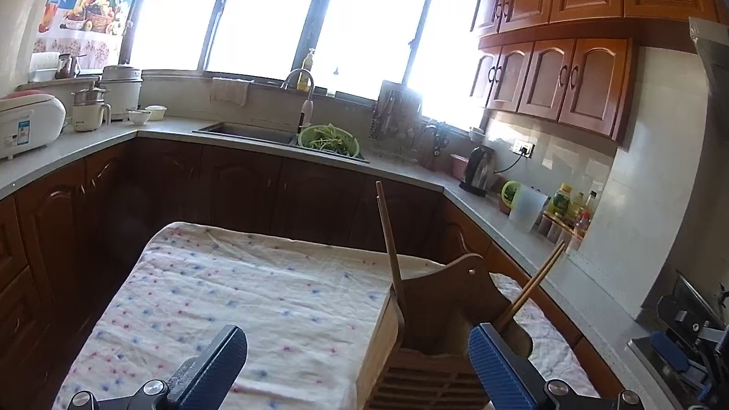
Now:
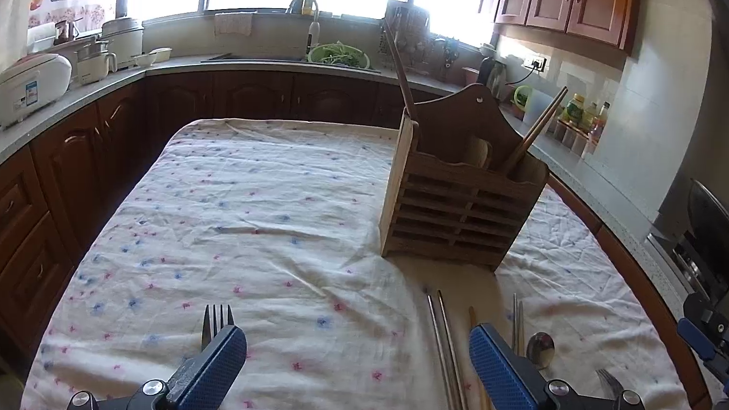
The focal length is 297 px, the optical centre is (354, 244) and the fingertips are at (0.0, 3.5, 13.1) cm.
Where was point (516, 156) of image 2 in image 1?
[503, 322]
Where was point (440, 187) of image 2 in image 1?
[420, 374]
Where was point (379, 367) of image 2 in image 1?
out of view
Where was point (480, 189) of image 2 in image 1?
[460, 373]
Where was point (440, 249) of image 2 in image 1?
out of view
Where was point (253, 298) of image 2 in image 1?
out of view
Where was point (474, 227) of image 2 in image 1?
[450, 398]
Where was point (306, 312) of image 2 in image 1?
out of view
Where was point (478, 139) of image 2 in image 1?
[464, 320]
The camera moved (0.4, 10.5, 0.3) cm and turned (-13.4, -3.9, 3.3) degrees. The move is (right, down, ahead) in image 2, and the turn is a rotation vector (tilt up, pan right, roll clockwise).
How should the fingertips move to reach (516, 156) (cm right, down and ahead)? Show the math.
Same point in image 1: (503, 322)
Lens distortion: too large to triangulate
Depth ≈ 27.8 cm
Right of the camera ≈ 17.7 cm
Down from the camera ≈ -9.6 cm
From the fingertips = (right, down, depth) − fingertips = (17.7, -9.6, 27.8) − (0.0, 3.5, 13.1) = (17.7, -13.1, 14.7) cm
Between the fingers? no
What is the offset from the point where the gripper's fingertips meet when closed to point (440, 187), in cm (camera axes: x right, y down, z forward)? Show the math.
Same point in image 1: (420, 374)
Lens distortion: too large to triangulate
Depth ≈ 25.5 cm
Right of the camera ≈ 7.7 cm
Down from the camera ≈ -5.1 cm
From the fingertips = (right, down, depth) − fingertips = (7.7, -5.1, 25.5) − (0.0, 3.5, 13.1) = (7.7, -8.6, 12.4) cm
Between the fingers? no
